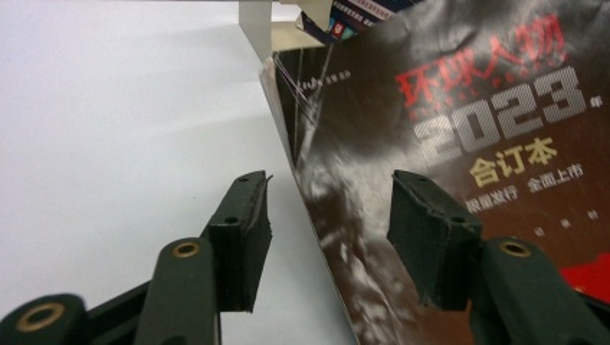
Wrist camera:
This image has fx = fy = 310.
Q: What distance is the spot at pixel [333, 154] from the camera at (inches)?
A: 6.0
Q: Need to know the nearer one: the spot at pixel [412, 220] or the spot at pixel [528, 17].
A: spot at pixel [412, 220]
Q: What distance is the spot at pixel [71, 220] from the camera at (inches)?
A: 6.9
Q: Measure how far the spot at pixel [412, 220] and the spot at pixel [333, 154] are from each other. In inches, please.
A: 2.8
